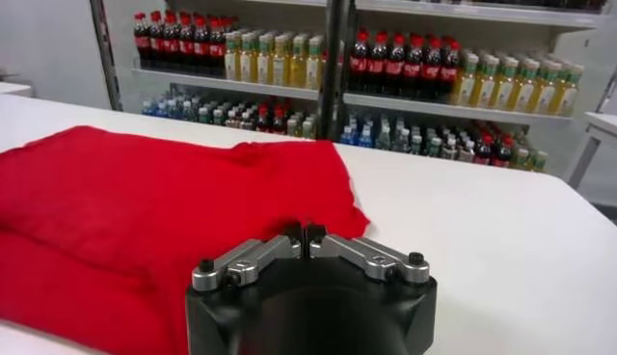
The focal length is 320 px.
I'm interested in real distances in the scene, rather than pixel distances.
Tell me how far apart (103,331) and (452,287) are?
0.299 meters

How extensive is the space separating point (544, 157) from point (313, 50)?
1029 mm

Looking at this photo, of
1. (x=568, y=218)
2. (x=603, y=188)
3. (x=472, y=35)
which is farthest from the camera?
(x=603, y=188)

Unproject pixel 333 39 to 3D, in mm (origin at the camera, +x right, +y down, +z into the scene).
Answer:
(77, -519, 1164)

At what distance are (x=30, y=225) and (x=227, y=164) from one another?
0.242 m

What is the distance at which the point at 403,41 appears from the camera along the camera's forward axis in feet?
4.067

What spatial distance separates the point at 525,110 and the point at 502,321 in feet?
4.065

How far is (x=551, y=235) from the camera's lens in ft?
1.290

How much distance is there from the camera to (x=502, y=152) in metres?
1.300

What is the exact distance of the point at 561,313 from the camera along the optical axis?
287 millimetres

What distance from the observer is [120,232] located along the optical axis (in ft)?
1.103

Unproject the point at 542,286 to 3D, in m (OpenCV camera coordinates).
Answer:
(0.228, 0.105, 0.314)

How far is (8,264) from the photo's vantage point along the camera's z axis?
11.23 inches

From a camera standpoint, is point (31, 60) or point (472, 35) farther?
point (31, 60)

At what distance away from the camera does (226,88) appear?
139.4 cm

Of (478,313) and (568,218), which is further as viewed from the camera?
(568,218)

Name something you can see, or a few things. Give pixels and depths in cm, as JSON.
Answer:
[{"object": "T-shirt", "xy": [145, 212], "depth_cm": 37.1}]

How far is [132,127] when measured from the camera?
2.004ft
